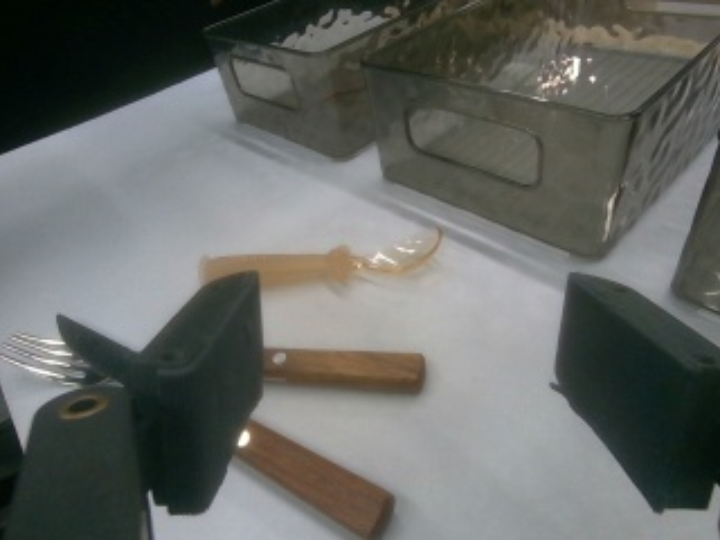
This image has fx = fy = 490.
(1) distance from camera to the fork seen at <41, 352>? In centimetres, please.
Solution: Roughly 25.0 cm.
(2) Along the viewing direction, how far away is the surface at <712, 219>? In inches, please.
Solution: Roughly 7.1 in.
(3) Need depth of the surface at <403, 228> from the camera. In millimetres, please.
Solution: Roughly 282 mm.
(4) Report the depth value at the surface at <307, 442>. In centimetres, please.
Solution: Roughly 19.2 cm.
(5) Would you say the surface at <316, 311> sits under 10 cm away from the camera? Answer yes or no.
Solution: No.
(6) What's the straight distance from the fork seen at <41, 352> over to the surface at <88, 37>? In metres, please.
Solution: Roughly 0.696 m.
